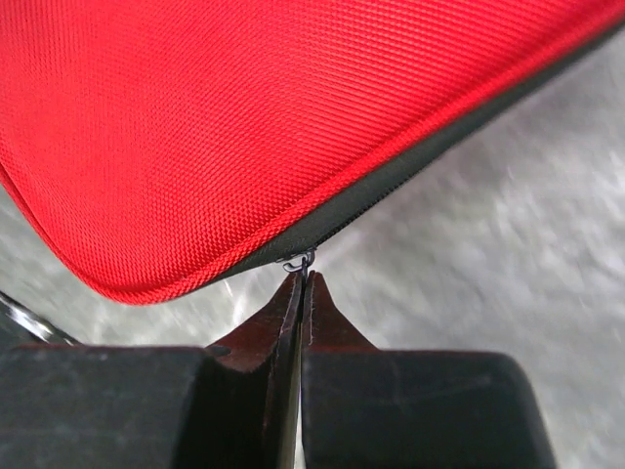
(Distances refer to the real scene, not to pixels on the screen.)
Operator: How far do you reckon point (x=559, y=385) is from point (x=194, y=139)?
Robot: Around 21.8 centimeters, point to point.
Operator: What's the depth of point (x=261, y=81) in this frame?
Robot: About 10.4 centimeters.
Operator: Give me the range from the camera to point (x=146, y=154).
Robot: About 11.4 centimeters from the camera.
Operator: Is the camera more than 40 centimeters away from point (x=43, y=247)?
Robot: no
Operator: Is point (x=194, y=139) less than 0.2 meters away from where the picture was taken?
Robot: yes
